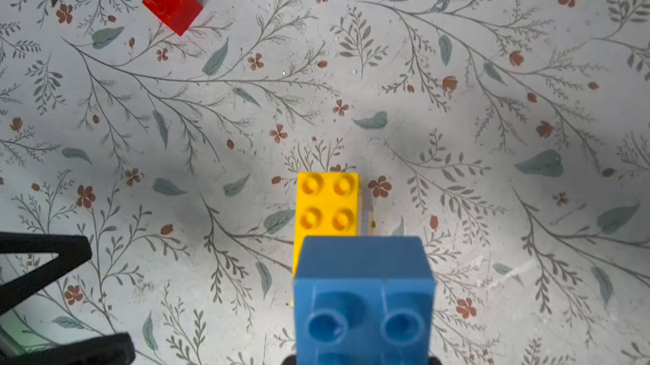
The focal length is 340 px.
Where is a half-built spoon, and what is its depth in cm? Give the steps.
Position in the image: (327, 202)
Opposite edges: (295, 221), (361, 224)
Apparent size = sqrt((361 - 295)^2 + (224 - 221)^2) = 66 px
Physical size ≈ 3.1 cm
Depth = focal length * physical size / apparent size = 340 * 3.1 / 66 = 16.0 cm
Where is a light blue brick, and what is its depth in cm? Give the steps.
Position in the image: (363, 306)
Opposite edges: (296, 362), (429, 362)
Apparent size = 429 - 296 = 133 px
Physical size ≈ 2.9 cm
Depth = focal length * physical size / apparent size = 340 * 2.9 / 133 = 7.4 cm
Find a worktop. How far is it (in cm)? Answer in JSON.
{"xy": [576, 202], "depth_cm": 24.7}
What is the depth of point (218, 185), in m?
0.277
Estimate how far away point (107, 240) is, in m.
0.282
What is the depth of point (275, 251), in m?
0.267
